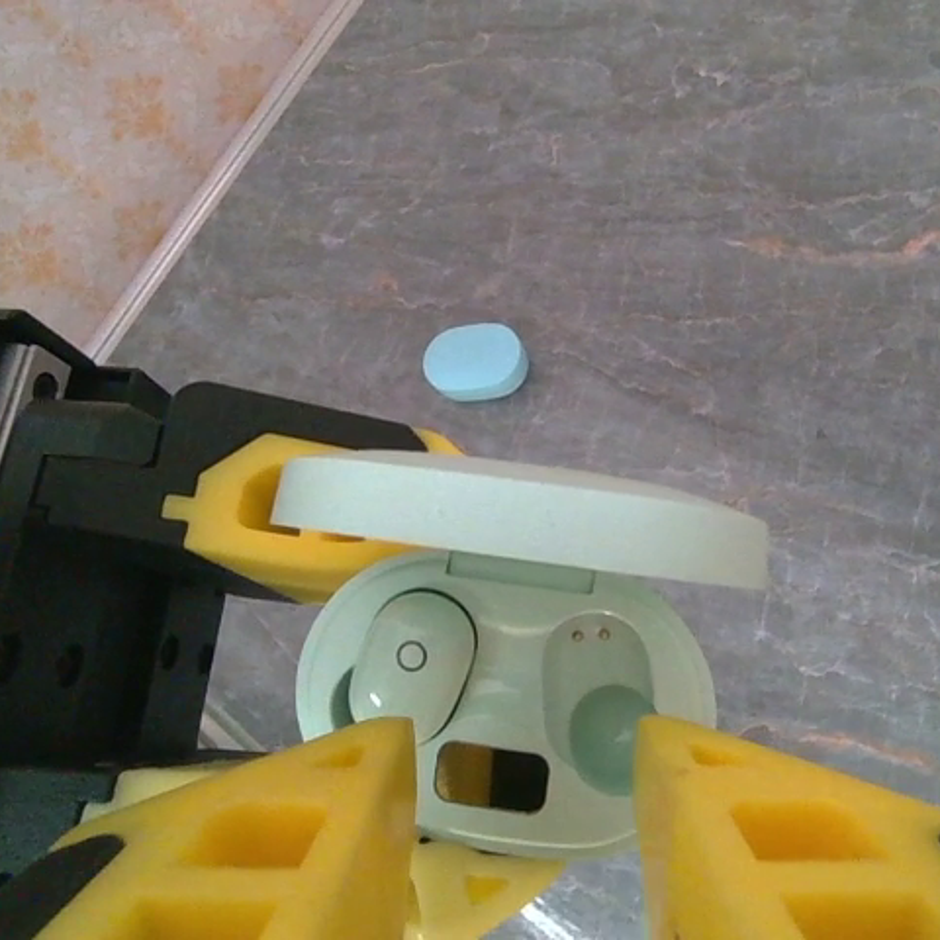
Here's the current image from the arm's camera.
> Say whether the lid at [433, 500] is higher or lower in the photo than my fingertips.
higher
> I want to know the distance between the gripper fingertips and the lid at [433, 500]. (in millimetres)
37
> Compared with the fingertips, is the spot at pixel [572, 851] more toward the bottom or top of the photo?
bottom
